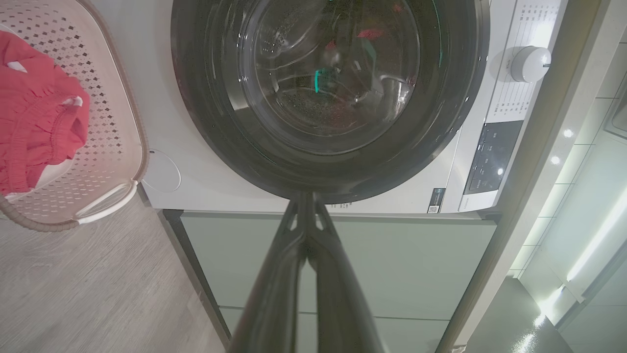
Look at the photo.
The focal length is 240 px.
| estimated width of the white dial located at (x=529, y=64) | 0.059 m |
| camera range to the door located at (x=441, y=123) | 0.408 m |
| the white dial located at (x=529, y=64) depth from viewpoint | 0.376 m |
